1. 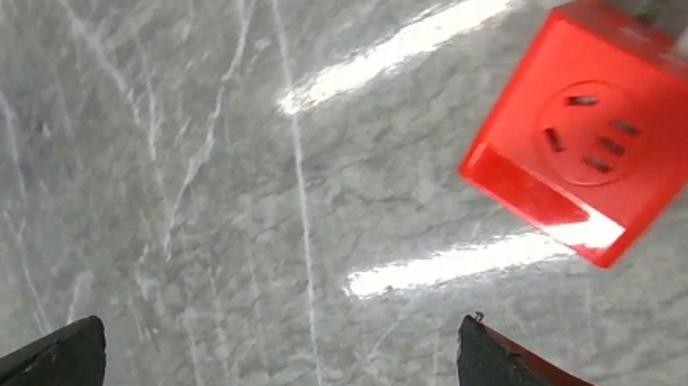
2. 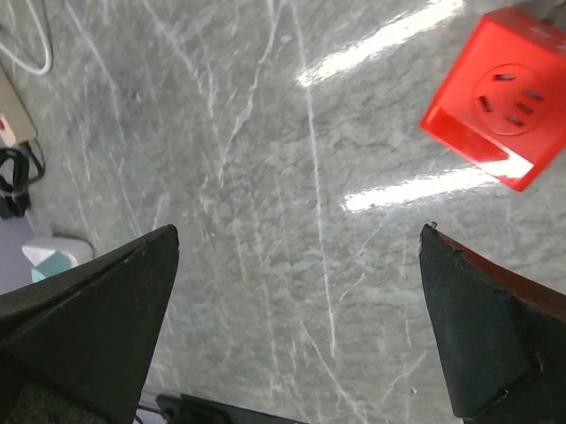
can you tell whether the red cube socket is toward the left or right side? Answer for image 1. Right.
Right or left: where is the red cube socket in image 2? Right.
